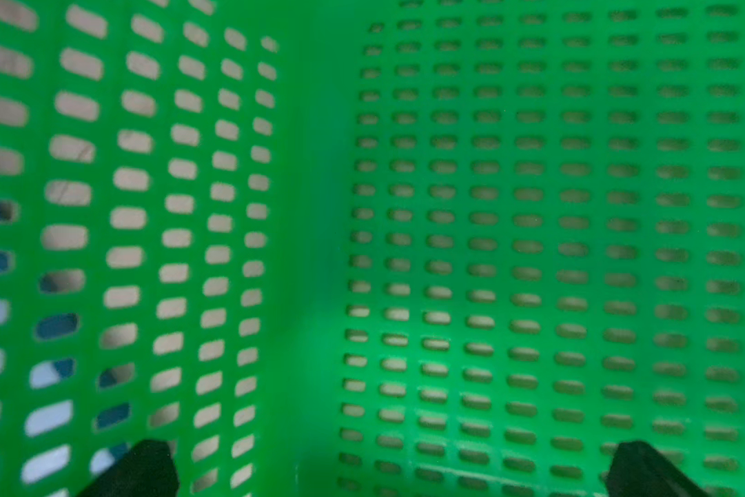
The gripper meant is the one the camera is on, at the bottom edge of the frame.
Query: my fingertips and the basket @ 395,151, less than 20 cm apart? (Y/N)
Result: Y.
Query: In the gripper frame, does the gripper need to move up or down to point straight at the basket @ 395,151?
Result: Up.
